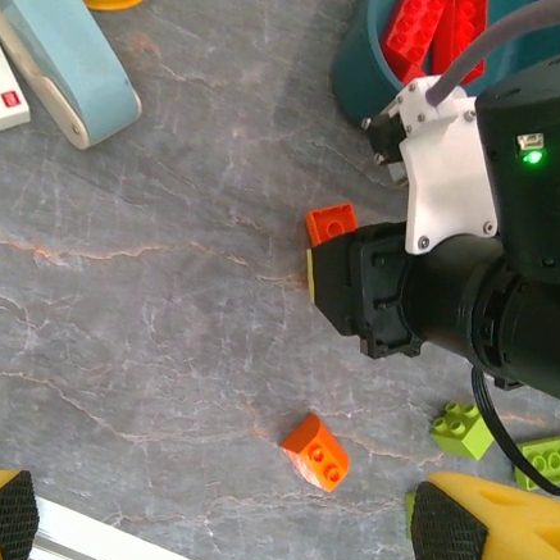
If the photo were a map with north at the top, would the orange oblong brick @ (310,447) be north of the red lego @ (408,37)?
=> no
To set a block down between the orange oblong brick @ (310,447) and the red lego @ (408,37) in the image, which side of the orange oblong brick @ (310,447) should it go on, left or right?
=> right
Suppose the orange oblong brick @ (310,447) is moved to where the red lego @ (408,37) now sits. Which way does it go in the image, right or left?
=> right
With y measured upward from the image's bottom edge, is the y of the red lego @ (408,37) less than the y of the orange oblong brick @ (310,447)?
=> no
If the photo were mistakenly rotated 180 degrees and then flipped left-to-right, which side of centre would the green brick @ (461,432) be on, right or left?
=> right
